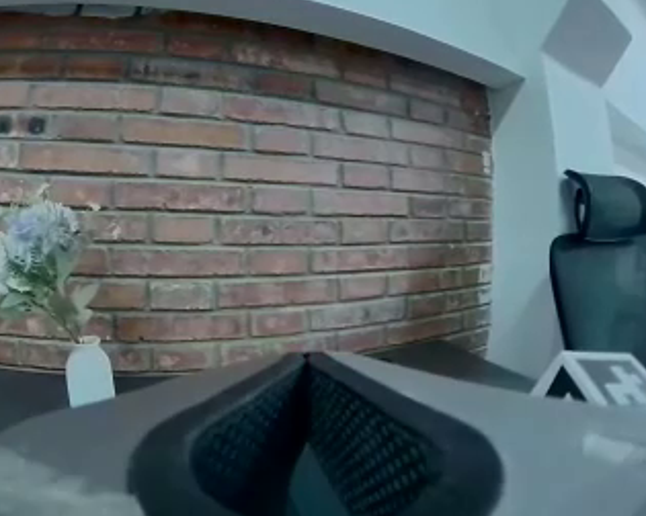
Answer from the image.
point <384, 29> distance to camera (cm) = 48
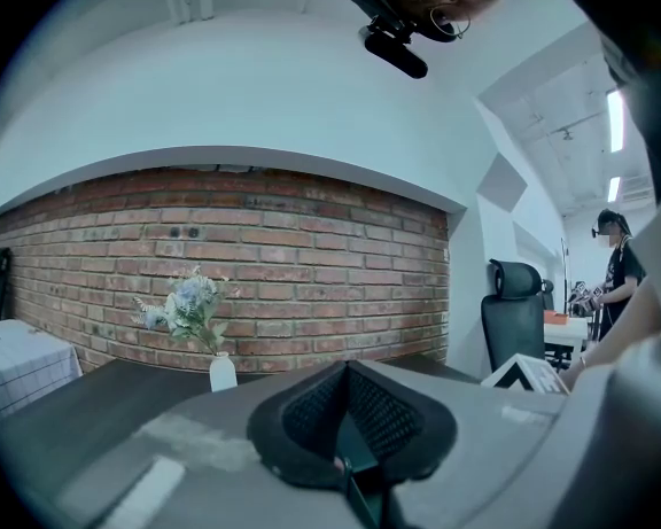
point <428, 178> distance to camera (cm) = 58
